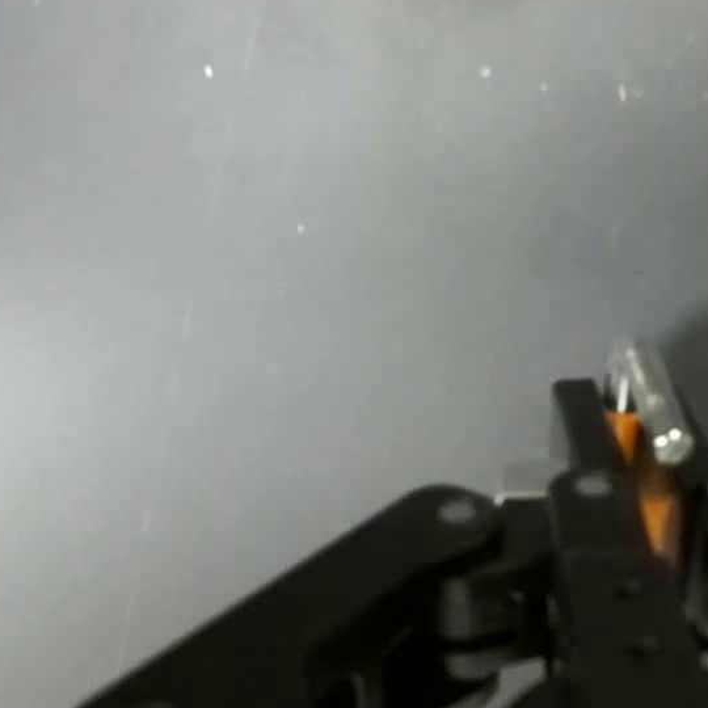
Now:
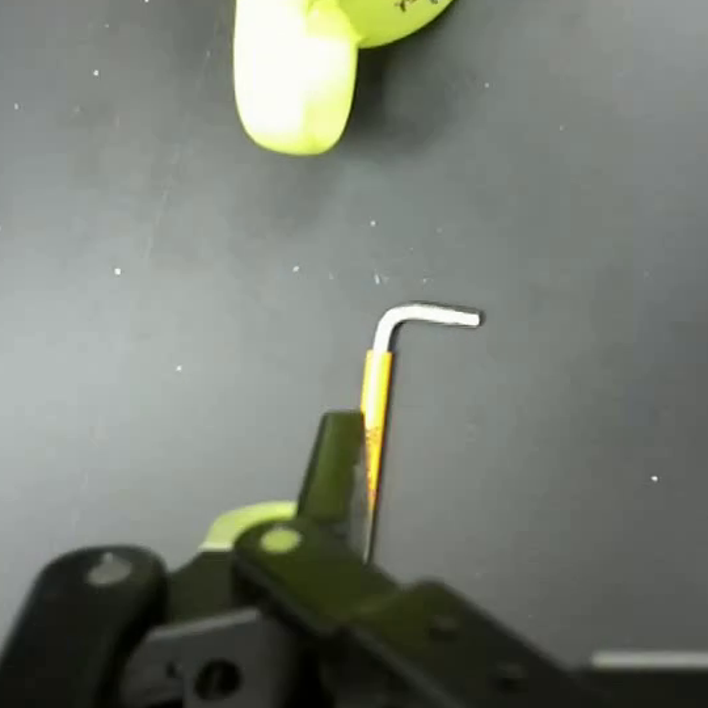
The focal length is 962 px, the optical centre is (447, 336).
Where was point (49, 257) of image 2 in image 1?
[109, 47]
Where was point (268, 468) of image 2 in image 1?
[431, 387]
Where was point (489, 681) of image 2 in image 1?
on the gripper
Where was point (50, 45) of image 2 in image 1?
out of view
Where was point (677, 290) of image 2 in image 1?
out of view
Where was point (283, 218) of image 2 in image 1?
out of view
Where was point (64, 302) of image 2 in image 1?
[134, 118]
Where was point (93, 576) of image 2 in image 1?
on the gripper
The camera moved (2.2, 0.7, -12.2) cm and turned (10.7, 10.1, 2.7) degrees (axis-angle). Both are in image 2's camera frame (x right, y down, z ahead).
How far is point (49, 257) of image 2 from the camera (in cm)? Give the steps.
In image 1: (109, 47)
Lens distortion: small
With the camera's turn undone = (109, 47) rotated by (-10.7, -10.1, -2.7) degrees = (-89, 240)
Parallax in x = -89 - 49 = -138 px
Pixels from centre = -89 - 447 = -536 px
Depth = (focal length * move right - pixels from centre * move ahead) / parallax = (962 * 2.2 - (-536) * (-12.2)) / (-138) = (2116.4 - 6539.2) / (-138) = -4422.8 / (-138) = 32.0 cm
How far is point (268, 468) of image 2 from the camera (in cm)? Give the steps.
In image 1: (431, 387)
Lens distortion: small
With the camera's turn undone = (431, 387) rotated by (-10.7, -10.1, -2.7) degrees = (263, 579)
Parallax in y = 579 - 468 = 111 px
Pixels from centre = 579 - 336 = 243 px
Depth = (focal length * move down - pixels from centre * move ahead) / parallax = (962 * 0.7 - 243 * (-12.2)) / 111 = (673.4 - (-2964.6)) / 111 = 3638 / 111 = 32.8 cm
